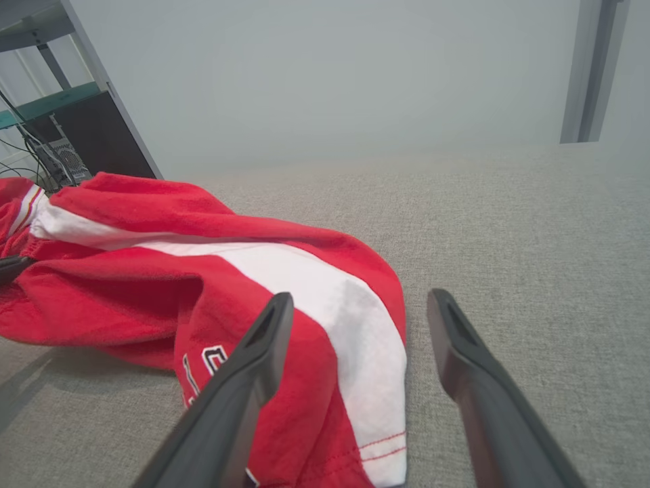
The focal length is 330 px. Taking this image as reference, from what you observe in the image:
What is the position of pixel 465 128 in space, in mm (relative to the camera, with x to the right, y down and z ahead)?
(268, -220, 636)

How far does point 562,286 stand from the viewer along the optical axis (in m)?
0.171

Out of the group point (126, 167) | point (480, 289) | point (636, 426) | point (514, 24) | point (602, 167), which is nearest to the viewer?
point (636, 426)

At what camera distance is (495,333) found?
0.515 feet

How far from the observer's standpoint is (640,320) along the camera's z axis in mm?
143

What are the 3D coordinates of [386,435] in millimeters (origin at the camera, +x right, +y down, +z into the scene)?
(24, 77, 127)

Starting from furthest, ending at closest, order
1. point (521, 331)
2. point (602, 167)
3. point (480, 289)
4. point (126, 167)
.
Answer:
point (126, 167), point (602, 167), point (480, 289), point (521, 331)

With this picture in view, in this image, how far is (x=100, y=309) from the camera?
0.632 feet

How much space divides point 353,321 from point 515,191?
200 millimetres

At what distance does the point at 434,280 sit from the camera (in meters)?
0.196

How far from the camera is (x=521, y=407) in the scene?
0.060m

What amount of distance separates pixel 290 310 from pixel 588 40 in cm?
68.2

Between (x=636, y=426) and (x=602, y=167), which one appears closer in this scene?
(x=636, y=426)

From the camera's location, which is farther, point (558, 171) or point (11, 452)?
point (558, 171)

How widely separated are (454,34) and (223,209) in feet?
1.810

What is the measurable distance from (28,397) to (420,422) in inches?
9.45

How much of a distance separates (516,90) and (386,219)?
0.487 meters

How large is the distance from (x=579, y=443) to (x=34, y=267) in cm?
28.3

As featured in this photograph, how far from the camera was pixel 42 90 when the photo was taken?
229.1 centimetres

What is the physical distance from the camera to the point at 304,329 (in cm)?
13.6

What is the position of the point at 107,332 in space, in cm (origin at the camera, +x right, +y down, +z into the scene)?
(-11.8, 4.8, 18.7)

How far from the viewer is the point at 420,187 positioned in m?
0.307

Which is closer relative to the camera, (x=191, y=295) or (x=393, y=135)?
(x=191, y=295)
